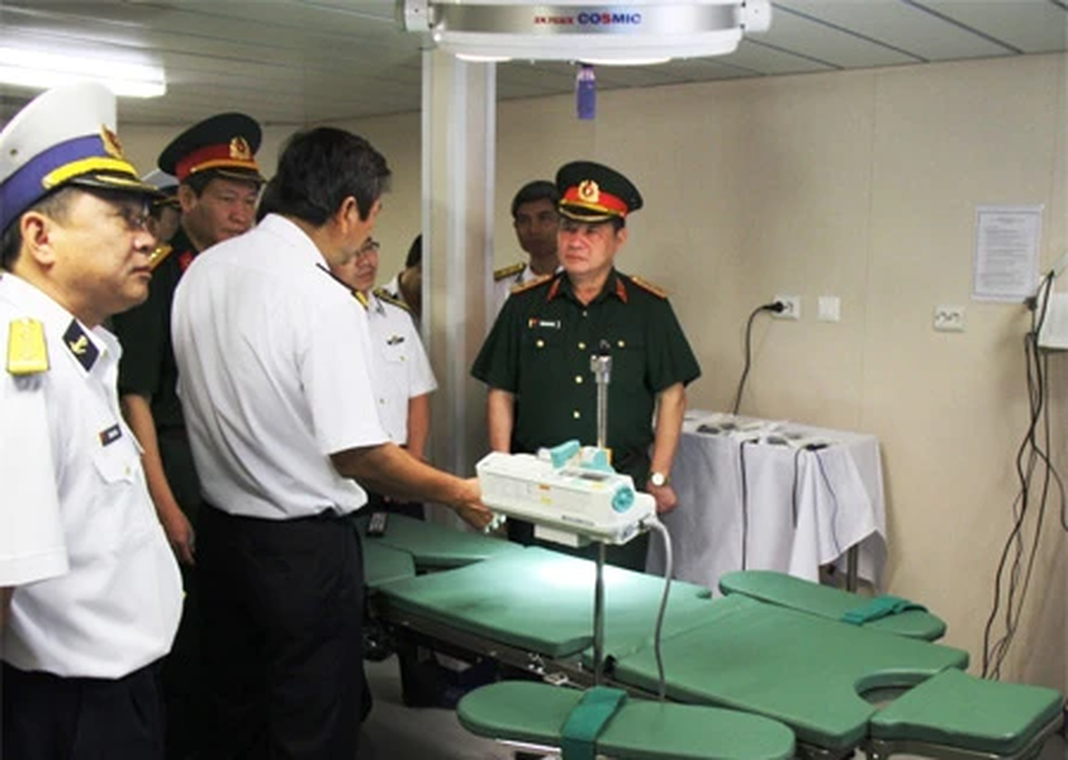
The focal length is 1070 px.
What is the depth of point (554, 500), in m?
1.75
